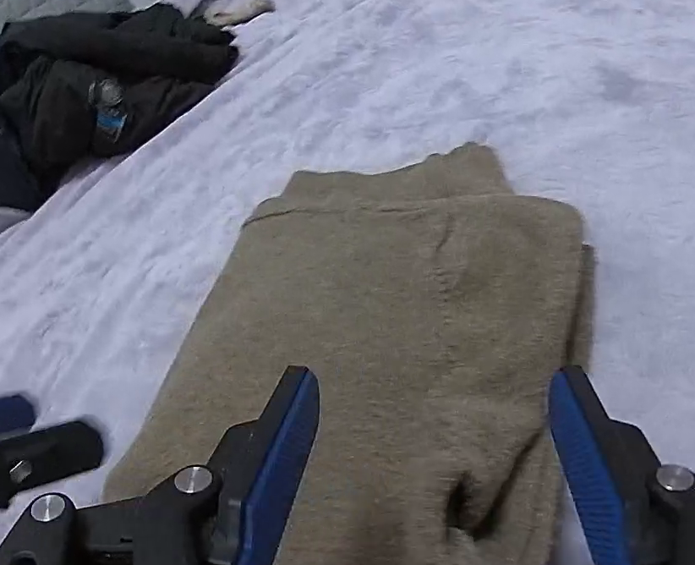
Q: Pixel (341,353) — depth? Reply in plain English.
A: Pixel (341,353) sits about 23.3cm away.
Q: Compute the depth of the sweater at (410,347) in camera coordinates. Reply in plain English.
A: The sweater at (410,347) sits about 22.4cm away.
Q: Looking at this photo, is pixel (506,398) farther from the camera than pixel (648,534)? (yes/no)
A: yes
Q: Out of pixel (478,530) and pixel (529,398), which is closer in? Reply in plain English.
A: Pixel (478,530) is the nearer one.
Q: how far between pixel (478,530) and pixel (506,398)
Reply in plain English.
A: ~5.4cm
Q: Q: distance between the sweater at (410,347) and pixel (222,195)? Reply in plain English.
A: 28.8cm or so.
Q: Estimate depth: pixel (456,381). Reply in plain English.
A: 20.2cm, roughly.
